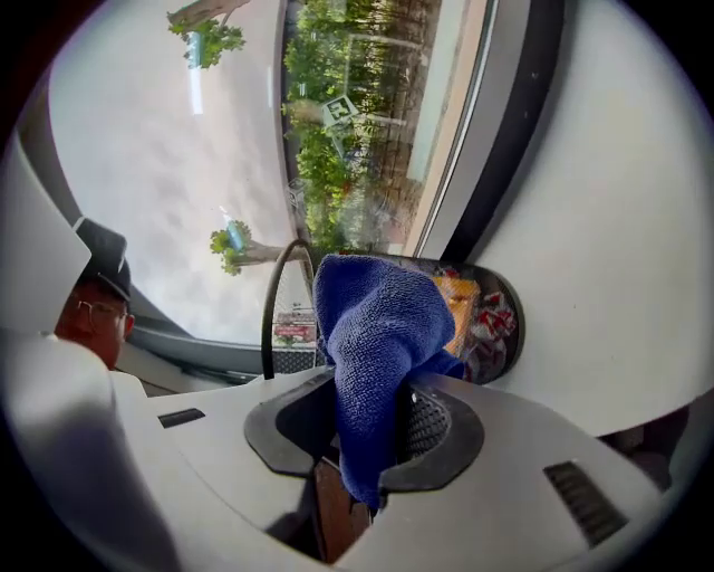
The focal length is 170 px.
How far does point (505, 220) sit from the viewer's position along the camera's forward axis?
16.3 centimetres

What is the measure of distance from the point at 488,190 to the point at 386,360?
21.1 centimetres

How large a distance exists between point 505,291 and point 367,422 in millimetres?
191

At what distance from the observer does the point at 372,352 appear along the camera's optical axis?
73 millimetres

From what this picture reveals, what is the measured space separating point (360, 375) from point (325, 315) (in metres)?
0.04

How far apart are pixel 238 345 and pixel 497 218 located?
96.7 cm

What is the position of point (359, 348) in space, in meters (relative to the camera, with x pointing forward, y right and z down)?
(0.074, -0.001, 0.028)

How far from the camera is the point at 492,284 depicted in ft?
0.54

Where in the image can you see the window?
(169, 145)

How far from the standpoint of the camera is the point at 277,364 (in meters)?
0.66

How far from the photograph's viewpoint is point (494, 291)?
0.16 m

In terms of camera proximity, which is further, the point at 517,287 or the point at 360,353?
the point at 517,287

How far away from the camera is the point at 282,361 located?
667 mm

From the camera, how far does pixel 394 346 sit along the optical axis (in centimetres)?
7.5

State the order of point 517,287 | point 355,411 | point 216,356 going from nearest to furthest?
point 355,411, point 517,287, point 216,356

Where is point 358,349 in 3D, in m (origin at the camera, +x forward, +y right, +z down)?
(0.074, -0.001, 0.029)

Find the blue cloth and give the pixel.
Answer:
[378,317]

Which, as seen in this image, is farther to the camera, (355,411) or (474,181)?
(474,181)

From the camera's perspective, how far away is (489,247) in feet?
0.64
